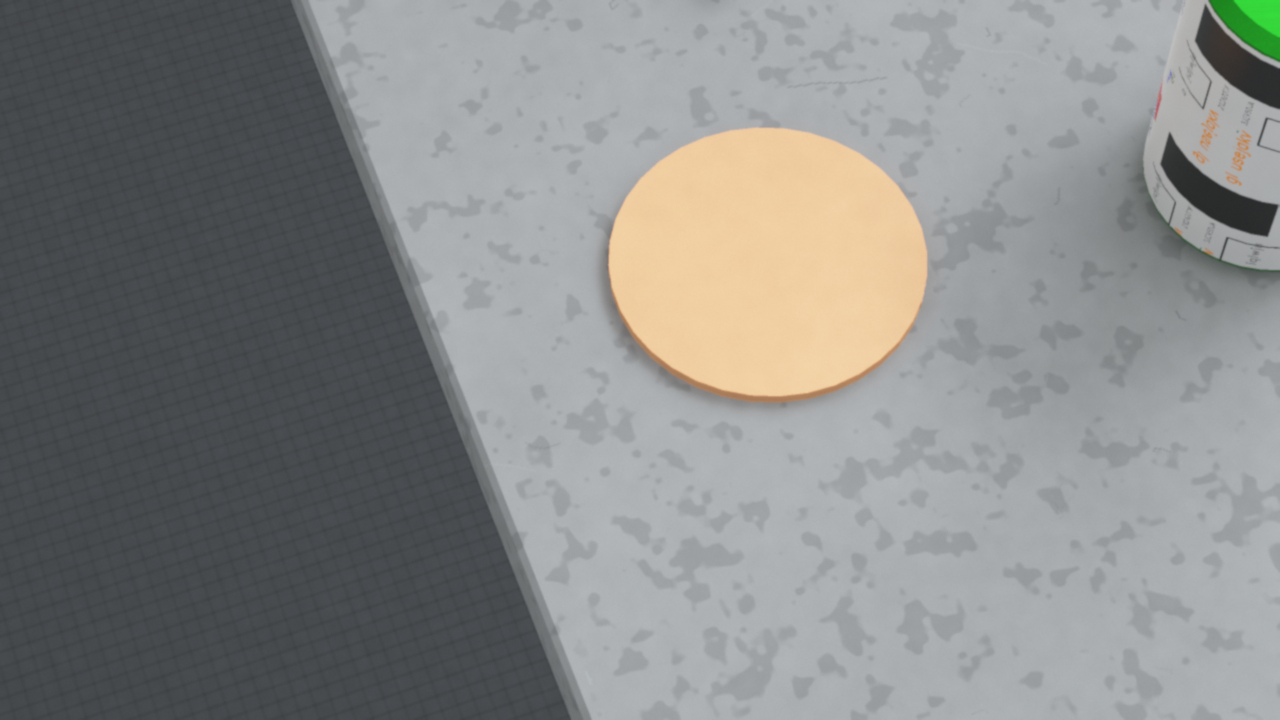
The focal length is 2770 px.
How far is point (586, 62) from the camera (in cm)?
89.9
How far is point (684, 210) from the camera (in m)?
0.864
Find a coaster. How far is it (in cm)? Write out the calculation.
Pixel: (767, 265)
Edges: (609, 265), (926, 265)
Apparent span = 926 - 609 = 317 px
Real span ≈ 9.8 cm
Distance from the camera = focal length × real span / apparent span = 2770 × 9.8 / 317 = 85.6 cm
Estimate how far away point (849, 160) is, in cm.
87.4
